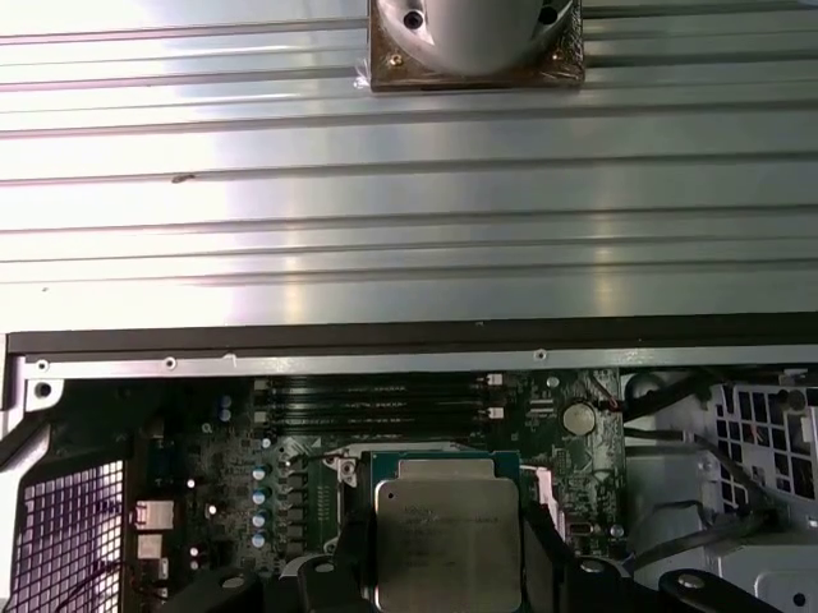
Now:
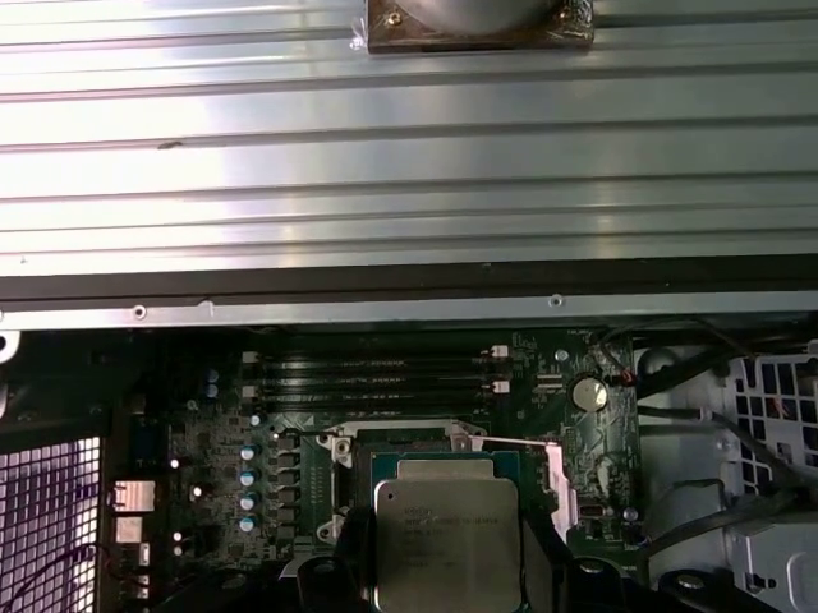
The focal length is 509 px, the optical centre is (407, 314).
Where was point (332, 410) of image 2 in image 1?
[338, 433]
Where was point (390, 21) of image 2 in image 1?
[392, 61]
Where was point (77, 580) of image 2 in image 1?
[103, 593]
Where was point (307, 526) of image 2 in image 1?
[314, 542]
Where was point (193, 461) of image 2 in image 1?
[208, 480]
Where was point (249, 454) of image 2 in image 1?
[261, 474]
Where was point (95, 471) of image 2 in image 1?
[118, 493]
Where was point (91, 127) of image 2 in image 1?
[108, 161]
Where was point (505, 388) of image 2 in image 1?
[500, 414]
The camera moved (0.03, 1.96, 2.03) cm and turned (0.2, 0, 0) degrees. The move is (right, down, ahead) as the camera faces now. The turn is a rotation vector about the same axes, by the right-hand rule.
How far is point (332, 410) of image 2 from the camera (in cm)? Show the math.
Same point in image 1: (338, 433)
Lens distortion: small
With the camera's turn undone = (338, 433) rotated by (-0.2, 0, 0) degrees = (338, 435)
Disparity in y = 435 - 410 = 25 px
Pixels from centre = 435 - 314 = 121 px
Depth = (focal length * move down - pixels from centre * move ahead) / disparity = (509 * 1.96 - 121 * 2.03) / 25 = (997.64 - 245.63) / 25 = 752.01 / 25 = 30.1 cm
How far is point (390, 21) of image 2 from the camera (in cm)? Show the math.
Same point in image 1: (392, 61)
Lens distortion: small
With the camera's turn undone = (392, 61) rotated by (-0.2, 0, 0) degrees = (392, 63)
Disparity in y = 63 - 21 = 42 px
Pixels from centre = 63 - 314 = -251 px
Depth = (focal length * move down - pixels from centre * move ahead) / disparity = (509 * 1.96 - (-251) * 2.03) / 42 = (997.64 - (-509.53)) / 42 = 1507.17 / 42 = 35.9 cm
